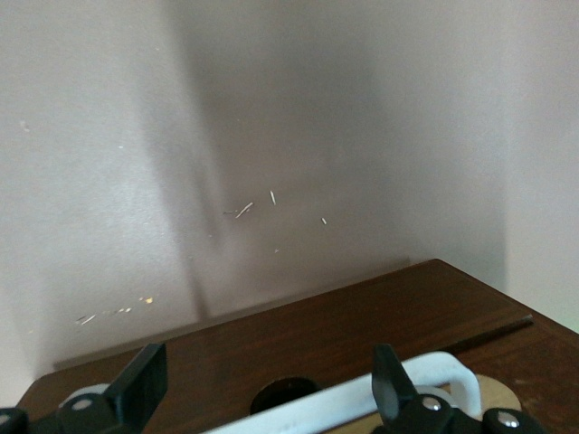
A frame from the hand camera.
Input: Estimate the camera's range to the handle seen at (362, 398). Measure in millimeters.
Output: 143 mm
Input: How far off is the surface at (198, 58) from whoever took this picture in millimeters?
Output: 239 mm
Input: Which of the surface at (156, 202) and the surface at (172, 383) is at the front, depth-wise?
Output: the surface at (172, 383)
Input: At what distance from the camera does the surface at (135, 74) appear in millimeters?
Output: 232 mm
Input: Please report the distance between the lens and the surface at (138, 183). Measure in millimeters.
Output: 248 mm
